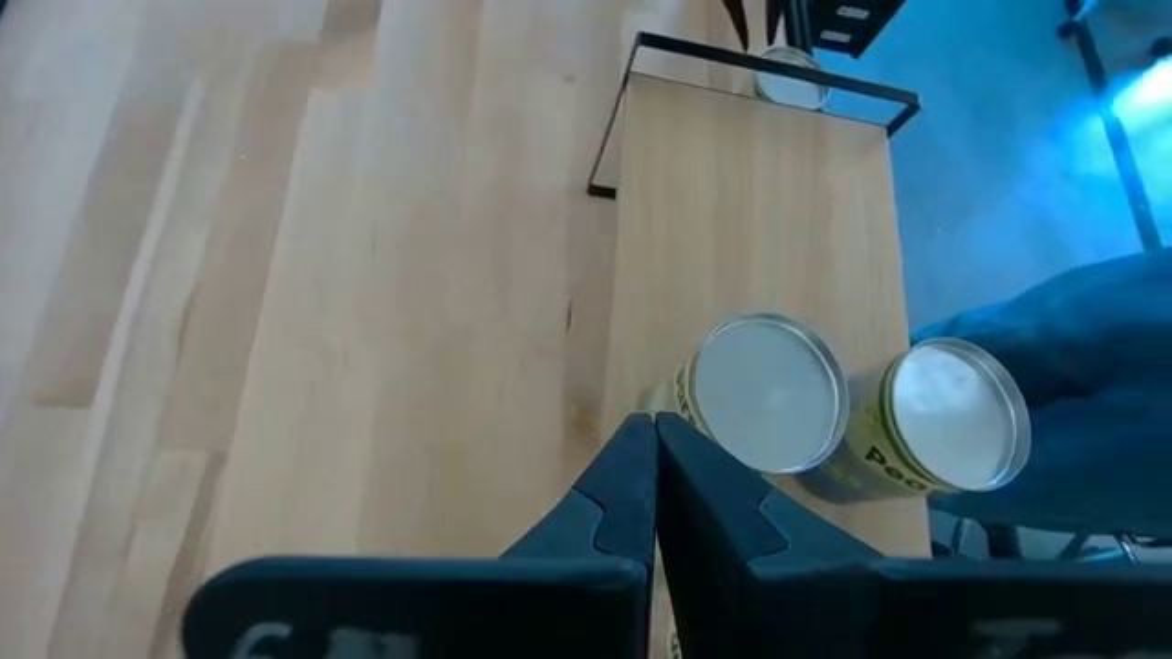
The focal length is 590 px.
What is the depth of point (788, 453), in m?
0.237
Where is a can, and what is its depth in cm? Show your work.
Pixel: (938, 427)
Endpoints: (907, 352), (918, 494)
Size in the image = √((918 - 907)² + (494 - 352)²) = 142 px
Real size ≈ 6.4 cm
Depth = focal length · real size / size in the image = 590 · 6.4 / 142 = 26.6 cm
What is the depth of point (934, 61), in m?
1.967
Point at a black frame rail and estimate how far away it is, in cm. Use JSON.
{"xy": [656, 43], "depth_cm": 37.7}
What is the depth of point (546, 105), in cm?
56.5
